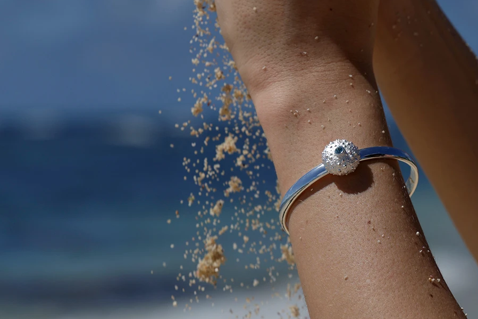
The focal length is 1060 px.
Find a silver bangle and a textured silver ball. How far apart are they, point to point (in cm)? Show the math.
Silver bangle: at (343, 164), depth ≈ 48.8 cm
Textured silver ball: at (341, 157), depth ≈ 48.9 cm
Gap in the image plane ≈ 0.4 cm
Depth gap = 48.9 - 48.8 = 0.1 cm
Total distance = sqrt(gap in the image plane^2 + depth gap^2) = sqrt(0.4^2 + 0.1^2) = 0.4 cm
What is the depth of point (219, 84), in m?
0.68
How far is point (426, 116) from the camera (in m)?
0.67
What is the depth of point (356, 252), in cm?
47.0
